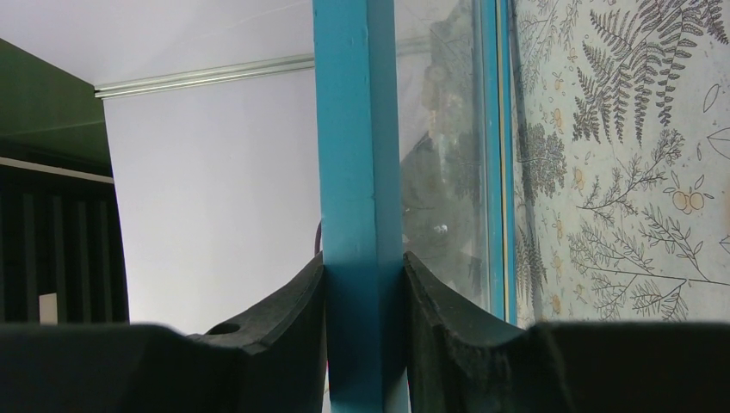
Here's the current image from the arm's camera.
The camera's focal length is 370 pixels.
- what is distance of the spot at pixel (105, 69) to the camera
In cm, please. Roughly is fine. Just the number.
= 88
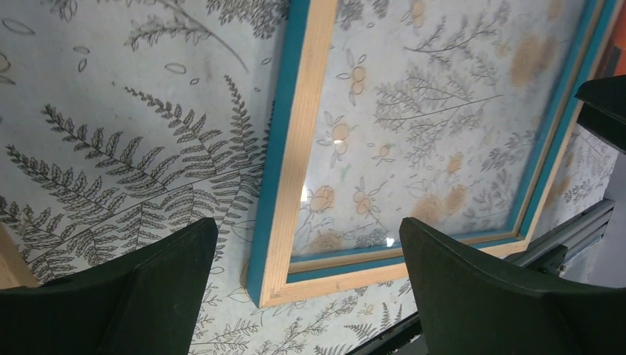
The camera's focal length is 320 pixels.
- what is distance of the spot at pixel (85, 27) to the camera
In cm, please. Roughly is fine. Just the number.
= 12
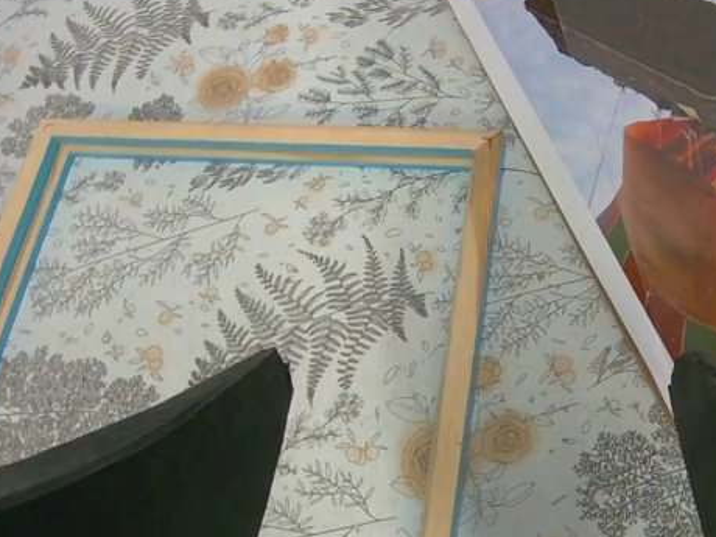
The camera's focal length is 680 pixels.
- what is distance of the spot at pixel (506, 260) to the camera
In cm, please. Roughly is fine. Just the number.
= 40
